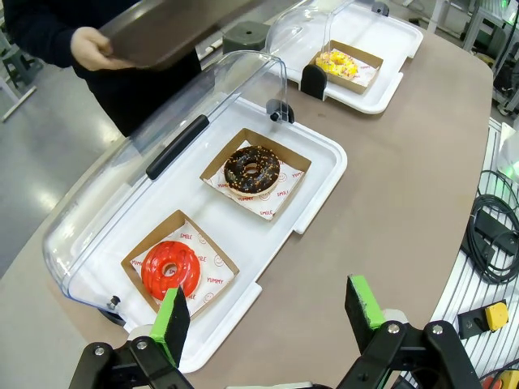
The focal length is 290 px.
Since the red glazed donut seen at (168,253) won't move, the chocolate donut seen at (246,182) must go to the left in the image to meet it.
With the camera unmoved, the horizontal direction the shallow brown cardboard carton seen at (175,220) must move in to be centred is right.
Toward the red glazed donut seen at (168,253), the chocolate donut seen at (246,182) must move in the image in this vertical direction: down.
